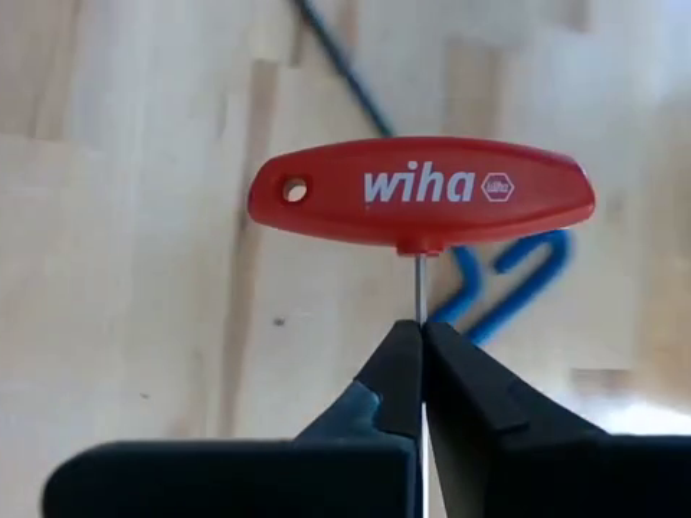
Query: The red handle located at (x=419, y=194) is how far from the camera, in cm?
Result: 9.9 centimetres.
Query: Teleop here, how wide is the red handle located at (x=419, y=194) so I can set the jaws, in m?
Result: 0.025 metres.
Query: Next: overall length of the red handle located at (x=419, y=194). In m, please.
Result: 0.075 metres.
